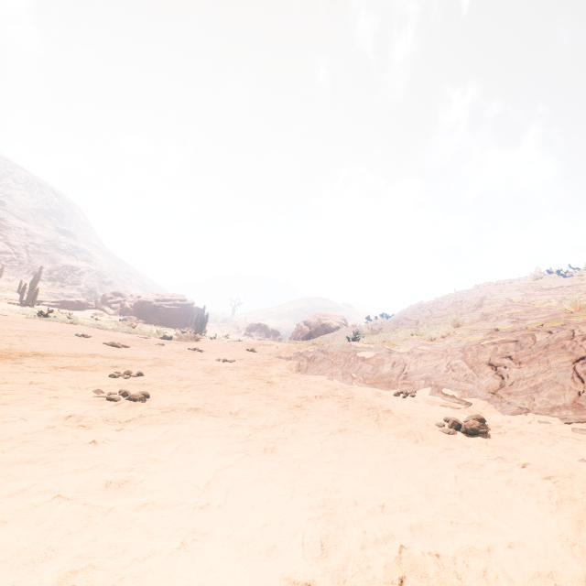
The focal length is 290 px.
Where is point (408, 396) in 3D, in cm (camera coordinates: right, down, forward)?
(237, 213, 600)

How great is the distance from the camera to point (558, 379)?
467 cm

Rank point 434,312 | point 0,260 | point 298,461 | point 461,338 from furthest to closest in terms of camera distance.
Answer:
point 0,260
point 434,312
point 461,338
point 298,461

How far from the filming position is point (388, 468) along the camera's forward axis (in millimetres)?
2848

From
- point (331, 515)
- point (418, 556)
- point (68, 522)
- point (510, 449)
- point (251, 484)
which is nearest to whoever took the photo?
point (68, 522)

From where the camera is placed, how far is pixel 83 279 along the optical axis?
211ft

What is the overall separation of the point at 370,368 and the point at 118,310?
1480 inches

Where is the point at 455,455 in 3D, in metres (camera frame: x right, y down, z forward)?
(1.82, 1.82, 3.28)

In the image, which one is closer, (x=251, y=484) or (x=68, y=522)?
(x=68, y=522)

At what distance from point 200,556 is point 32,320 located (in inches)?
625

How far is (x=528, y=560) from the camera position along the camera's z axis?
1.79m

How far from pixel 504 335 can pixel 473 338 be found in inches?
31.0

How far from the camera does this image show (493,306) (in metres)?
10.3

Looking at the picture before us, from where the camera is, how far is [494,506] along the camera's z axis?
236 cm

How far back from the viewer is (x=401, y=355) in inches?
307

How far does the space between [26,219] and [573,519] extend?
327 feet

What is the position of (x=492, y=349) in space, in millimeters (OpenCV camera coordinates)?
(4251, 1202, 6254)

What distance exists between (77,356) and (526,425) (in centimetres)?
789

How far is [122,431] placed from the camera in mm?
2680

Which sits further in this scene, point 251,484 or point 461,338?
point 461,338

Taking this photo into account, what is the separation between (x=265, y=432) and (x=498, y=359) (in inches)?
200

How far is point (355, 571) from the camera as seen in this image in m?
1.50

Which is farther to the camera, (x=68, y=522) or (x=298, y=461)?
(x=298, y=461)
